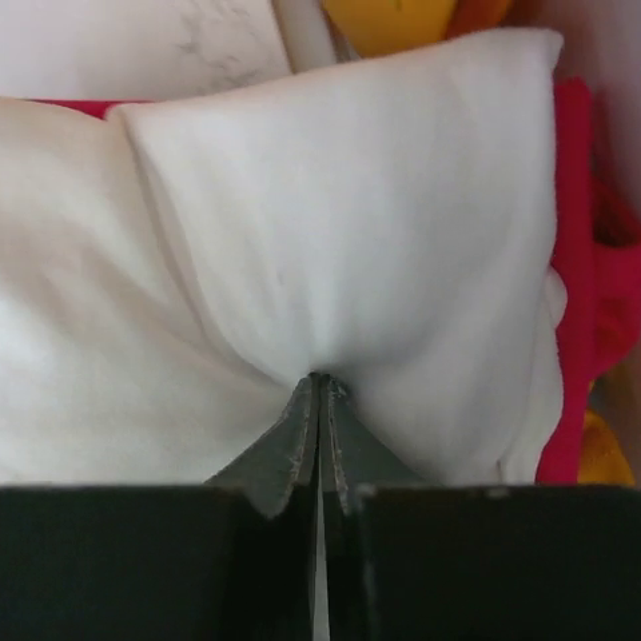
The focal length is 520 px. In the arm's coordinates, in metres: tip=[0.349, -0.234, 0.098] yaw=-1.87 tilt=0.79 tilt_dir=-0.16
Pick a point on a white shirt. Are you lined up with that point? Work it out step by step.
White shirt: pixel (357, 227)
Spot straight below the gripper: (320, 394)
Error right in the picture ≈ 0.012 m
Error up in the picture ≈ 0.046 m
Picture right, in the arm's axes = (cos(yaw), sin(yaw)) = (cos(-1.87), sin(-1.87)) = (-0.295, -0.956)
Picture up, in the arm's axes = (-sin(yaw), cos(yaw)) = (0.956, -0.295)
Move = error right * picture right + error up * picture up = 0.012 * (-0.295, -0.956) + 0.046 * (0.956, -0.295) = (0.040, -0.025) m
New position = tip + move = (0.349, -0.234) + (0.040, -0.025) = (0.389, -0.259) m
Distance to move = sqrt(0.040^2 + (-0.025)^2) = 0.047 m
Lined up (within 0.02 m)? 0.047 >= 0.02, so no
